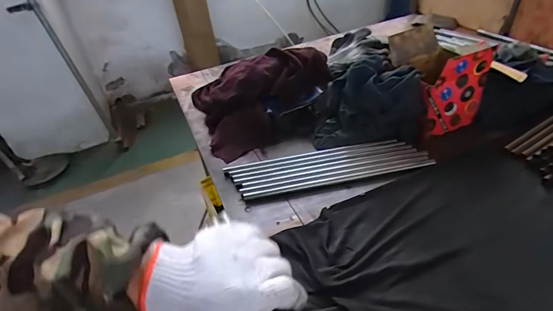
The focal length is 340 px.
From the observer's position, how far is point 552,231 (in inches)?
18.29

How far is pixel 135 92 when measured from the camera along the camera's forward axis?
2329 mm

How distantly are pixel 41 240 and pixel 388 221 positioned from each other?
448 mm

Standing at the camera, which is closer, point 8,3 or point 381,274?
point 381,274

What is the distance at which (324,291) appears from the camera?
436 millimetres

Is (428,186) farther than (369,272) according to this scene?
Yes

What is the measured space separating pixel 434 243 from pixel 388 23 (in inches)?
42.18

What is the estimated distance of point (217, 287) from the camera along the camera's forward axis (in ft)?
0.937

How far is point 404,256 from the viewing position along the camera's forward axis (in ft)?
1.540

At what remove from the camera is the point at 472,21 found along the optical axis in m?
1.128

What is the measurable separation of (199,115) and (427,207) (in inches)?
23.18

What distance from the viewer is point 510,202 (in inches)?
20.22

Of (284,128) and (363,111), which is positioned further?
(284,128)

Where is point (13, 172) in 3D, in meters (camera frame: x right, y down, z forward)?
(-1.477, 0.097, 1.884)

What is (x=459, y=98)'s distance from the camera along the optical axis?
0.642 meters

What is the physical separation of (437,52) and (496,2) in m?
0.510

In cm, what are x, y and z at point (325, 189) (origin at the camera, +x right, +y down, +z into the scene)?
(8.7, 6.1, 60.0)

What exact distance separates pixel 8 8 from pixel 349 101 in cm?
154.5

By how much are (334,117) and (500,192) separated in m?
0.326

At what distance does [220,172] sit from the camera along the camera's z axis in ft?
2.212

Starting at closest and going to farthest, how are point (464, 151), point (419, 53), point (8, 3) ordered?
point (464, 151)
point (419, 53)
point (8, 3)

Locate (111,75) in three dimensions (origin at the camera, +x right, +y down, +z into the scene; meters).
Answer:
(-1.073, -0.519, 2.179)

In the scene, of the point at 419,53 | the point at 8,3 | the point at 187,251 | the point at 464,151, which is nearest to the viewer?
the point at 187,251
